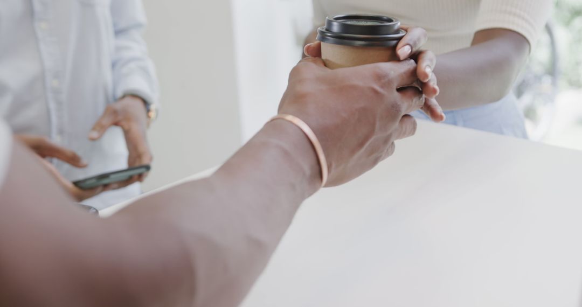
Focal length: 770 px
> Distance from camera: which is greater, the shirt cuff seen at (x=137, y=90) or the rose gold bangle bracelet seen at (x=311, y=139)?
The shirt cuff, by depth.
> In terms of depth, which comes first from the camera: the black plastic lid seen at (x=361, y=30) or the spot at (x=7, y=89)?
The black plastic lid seen at (x=361, y=30).
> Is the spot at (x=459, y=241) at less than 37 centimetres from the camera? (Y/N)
N
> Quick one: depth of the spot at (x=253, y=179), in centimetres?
About 68.1 centimetres.
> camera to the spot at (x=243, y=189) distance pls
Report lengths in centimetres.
Close to 67.3 centimetres.
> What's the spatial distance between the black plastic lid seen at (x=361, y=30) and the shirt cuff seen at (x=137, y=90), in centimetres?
About 57.6 centimetres.
